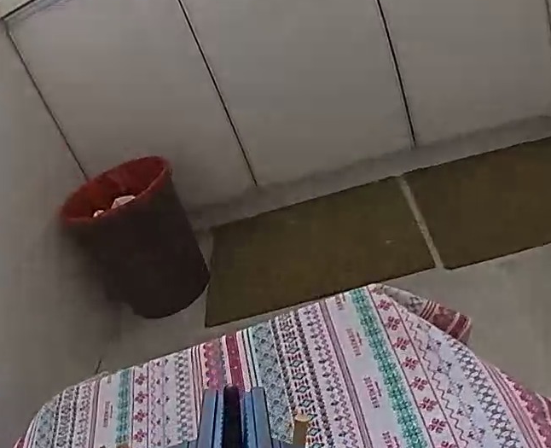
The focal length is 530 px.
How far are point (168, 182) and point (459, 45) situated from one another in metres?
0.717

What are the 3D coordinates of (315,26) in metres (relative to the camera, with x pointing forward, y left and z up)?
(1.081, -0.090, 0.427)

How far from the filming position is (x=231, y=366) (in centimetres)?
58.6

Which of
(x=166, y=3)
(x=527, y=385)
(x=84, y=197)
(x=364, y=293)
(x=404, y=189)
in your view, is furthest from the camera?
(x=404, y=189)

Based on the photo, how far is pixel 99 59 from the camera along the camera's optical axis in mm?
1103

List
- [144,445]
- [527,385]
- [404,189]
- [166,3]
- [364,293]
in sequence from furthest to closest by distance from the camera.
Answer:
[404,189] → [166,3] → [527,385] → [364,293] → [144,445]

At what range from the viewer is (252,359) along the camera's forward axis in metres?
0.583

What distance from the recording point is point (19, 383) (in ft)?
2.613

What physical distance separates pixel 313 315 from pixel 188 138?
2.394 feet

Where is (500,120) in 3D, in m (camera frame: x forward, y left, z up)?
(1.206, -0.557, 0.264)

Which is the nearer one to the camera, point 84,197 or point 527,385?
point 527,385

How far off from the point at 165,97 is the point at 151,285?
426 millimetres

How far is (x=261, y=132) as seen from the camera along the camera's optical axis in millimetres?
1220

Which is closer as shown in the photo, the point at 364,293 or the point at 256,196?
the point at 364,293

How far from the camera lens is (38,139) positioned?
1090mm

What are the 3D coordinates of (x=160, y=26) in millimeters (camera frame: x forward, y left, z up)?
(1071, 241, 433)

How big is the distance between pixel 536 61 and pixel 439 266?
57.2 centimetres

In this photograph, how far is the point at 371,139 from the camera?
123.8 cm

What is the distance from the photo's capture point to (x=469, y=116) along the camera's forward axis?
1200 mm

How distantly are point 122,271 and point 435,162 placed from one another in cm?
79.5

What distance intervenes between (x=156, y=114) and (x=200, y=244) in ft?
1.173

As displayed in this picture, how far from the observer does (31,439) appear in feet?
1.923
